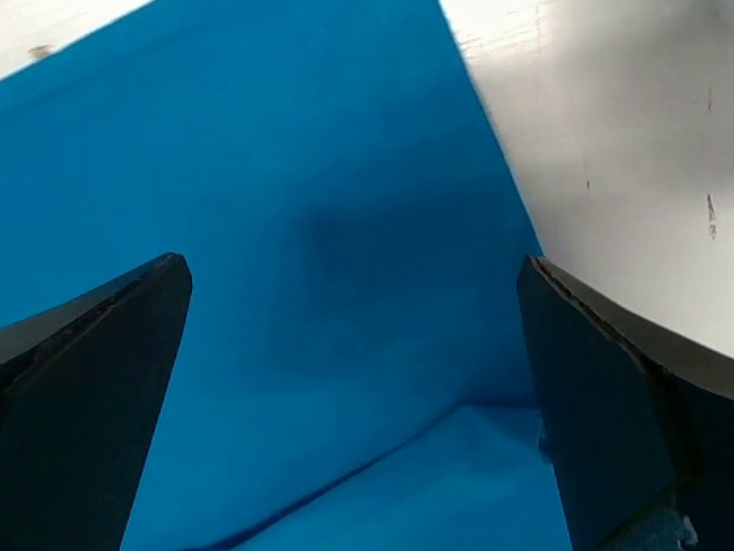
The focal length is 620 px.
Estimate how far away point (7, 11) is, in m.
0.202
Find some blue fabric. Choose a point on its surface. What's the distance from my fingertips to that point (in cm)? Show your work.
Where the fingertips would meet: at (352, 271), depth ≈ 14.9 cm
Blue fabric: at (278, 126), depth ≈ 20.4 cm
Forward = object depth - fingertip depth = 20.4 - 14.9 = 5.5 cm
Right of the fingertips ≈ -2.7 cm
Down from the fingertips ≈ -4.2 cm
Distance = √(forward² + right² + down²) = √(5.5² + (-2.7)² + (-4.2)²) = 7.4 cm
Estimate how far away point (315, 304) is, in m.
0.218
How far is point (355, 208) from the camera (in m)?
0.209
